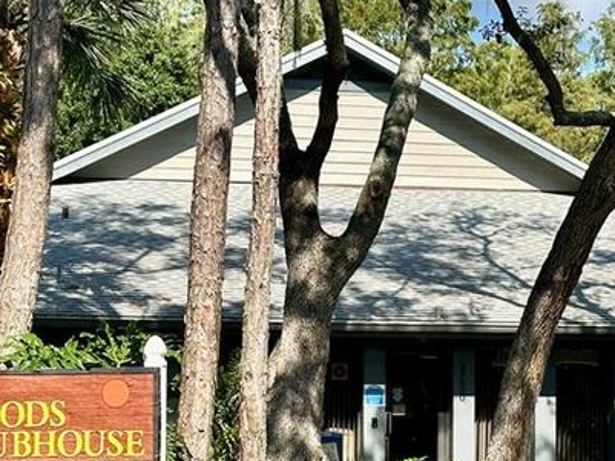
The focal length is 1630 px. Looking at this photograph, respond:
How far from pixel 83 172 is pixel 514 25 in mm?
10110

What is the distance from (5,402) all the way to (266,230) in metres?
2.27

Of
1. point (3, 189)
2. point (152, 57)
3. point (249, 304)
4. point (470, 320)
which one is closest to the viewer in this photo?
point (249, 304)

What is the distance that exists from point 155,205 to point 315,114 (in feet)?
9.33

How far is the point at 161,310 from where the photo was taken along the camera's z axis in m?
20.8

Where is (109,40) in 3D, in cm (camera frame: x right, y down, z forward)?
(-279, -269, 2323)

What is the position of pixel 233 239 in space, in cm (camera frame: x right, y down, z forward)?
(-108, 14, 2413)

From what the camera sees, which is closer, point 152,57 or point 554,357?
point 554,357

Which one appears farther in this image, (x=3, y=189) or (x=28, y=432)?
(x=3, y=189)

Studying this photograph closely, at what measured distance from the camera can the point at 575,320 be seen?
21.5m

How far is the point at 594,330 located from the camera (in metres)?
21.5

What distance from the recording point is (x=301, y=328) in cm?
1673

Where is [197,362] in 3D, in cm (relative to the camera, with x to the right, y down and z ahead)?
(-83, 99, 1233)

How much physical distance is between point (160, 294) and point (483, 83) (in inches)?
1179

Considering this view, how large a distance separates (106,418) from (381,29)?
4015 centimetres

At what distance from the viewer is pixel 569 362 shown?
76.9 ft

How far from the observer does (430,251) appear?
23990mm

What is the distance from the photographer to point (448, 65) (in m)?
53.0

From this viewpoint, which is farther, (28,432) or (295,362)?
(295,362)

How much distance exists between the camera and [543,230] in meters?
25.1

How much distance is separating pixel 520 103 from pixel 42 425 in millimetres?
37683

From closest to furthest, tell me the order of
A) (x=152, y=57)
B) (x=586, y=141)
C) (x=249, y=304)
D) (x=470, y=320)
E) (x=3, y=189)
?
(x=249, y=304)
(x=3, y=189)
(x=470, y=320)
(x=152, y=57)
(x=586, y=141)

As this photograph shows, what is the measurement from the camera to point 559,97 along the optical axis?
1802 centimetres
